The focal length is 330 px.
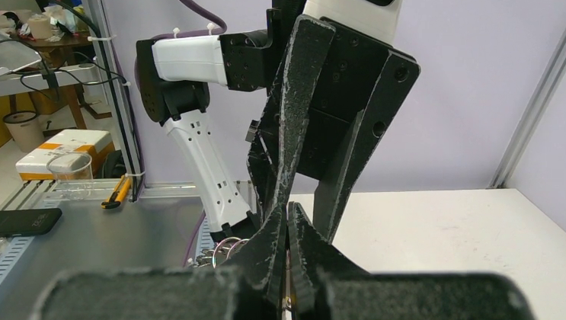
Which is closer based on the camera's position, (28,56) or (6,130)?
(28,56)

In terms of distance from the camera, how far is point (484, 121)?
2.717ft

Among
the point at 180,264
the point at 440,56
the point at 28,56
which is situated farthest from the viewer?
the point at 440,56

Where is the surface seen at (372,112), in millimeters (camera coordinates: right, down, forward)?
(50, -27, 184)

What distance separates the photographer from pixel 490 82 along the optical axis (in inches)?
30.44

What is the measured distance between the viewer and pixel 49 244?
66.6cm

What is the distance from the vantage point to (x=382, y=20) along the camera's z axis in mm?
185

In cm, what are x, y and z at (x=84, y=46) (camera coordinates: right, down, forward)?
(-124.0, -71.0, 208.6)

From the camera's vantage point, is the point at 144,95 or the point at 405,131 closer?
the point at 144,95

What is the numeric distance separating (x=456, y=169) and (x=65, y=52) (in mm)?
2296

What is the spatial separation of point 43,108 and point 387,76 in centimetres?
319.2

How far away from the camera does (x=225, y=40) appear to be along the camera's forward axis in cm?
34.7

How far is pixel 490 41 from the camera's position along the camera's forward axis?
2.364ft

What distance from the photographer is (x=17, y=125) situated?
7.496 feet

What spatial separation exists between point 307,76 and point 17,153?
2889mm

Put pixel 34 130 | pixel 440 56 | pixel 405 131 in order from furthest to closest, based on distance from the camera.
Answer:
pixel 34 130
pixel 405 131
pixel 440 56

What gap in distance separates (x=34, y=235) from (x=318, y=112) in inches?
29.39

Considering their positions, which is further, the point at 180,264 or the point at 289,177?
the point at 180,264

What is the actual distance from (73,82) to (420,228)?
2.607ft

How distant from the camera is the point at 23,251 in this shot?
2.131ft

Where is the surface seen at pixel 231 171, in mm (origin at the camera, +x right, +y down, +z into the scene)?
(-130, 29, 848)

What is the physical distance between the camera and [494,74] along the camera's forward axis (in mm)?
763

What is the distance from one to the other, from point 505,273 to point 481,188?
1.164 ft
